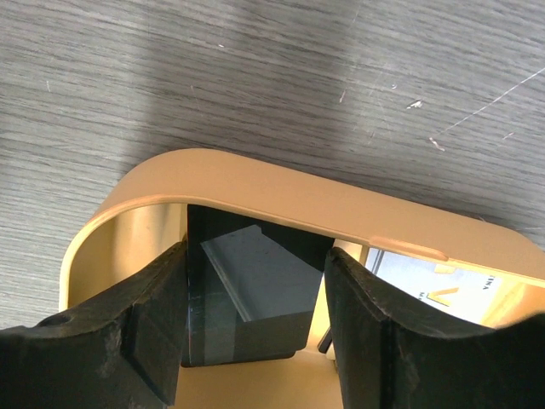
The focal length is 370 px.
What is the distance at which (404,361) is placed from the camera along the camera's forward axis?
6.6cm

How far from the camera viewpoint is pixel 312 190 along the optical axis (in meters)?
0.122

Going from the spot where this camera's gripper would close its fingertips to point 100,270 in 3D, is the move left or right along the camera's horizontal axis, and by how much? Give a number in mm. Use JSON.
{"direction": "left", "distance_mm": 58}

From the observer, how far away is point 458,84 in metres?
0.125

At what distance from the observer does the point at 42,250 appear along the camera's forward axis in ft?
0.501

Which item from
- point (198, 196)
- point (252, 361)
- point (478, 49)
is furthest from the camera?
point (252, 361)

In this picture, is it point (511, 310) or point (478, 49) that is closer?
point (478, 49)

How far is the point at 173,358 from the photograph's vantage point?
0.113 meters

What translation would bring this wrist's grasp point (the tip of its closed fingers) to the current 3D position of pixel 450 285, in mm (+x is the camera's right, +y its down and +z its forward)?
(81, 15, 7)

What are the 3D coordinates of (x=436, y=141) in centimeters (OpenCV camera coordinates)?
(6.0, -2.3, 13.5)

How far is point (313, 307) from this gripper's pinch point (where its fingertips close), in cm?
3.4

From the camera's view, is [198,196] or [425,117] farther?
[425,117]

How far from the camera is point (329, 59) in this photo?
11.9 cm

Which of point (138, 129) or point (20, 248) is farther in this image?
point (20, 248)

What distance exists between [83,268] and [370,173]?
0.348 feet

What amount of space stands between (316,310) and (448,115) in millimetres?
99

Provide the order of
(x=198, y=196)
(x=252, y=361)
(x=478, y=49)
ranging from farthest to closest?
1. (x=252, y=361)
2. (x=478, y=49)
3. (x=198, y=196)

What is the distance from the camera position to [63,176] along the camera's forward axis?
0.136m

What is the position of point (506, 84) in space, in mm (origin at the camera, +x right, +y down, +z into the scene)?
(79, -41, 126)

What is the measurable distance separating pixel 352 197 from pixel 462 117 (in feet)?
0.162

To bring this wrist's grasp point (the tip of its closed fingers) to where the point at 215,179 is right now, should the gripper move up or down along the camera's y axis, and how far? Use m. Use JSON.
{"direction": "up", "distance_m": 0.027}

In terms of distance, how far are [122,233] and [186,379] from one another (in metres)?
0.071

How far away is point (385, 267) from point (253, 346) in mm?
68

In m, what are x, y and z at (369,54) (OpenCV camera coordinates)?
(0.031, -0.048, 0.119)

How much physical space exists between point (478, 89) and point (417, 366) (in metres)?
0.104

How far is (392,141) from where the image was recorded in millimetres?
134

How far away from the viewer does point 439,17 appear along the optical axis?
0.115 m
